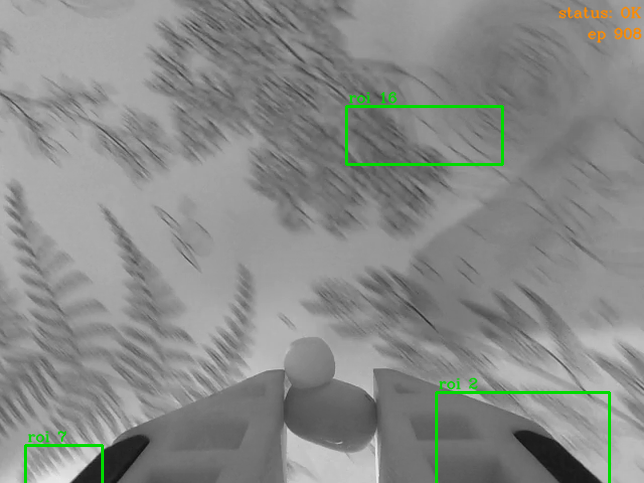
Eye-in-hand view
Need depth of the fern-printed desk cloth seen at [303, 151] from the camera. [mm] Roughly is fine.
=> 100mm
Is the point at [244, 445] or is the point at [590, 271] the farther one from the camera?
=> The point at [590, 271]
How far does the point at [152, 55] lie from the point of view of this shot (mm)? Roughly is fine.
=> 102mm
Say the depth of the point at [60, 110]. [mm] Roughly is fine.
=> 107mm
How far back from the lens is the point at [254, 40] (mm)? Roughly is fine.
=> 98mm
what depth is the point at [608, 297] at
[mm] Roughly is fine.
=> 95mm
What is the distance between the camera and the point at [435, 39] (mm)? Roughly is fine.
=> 92mm
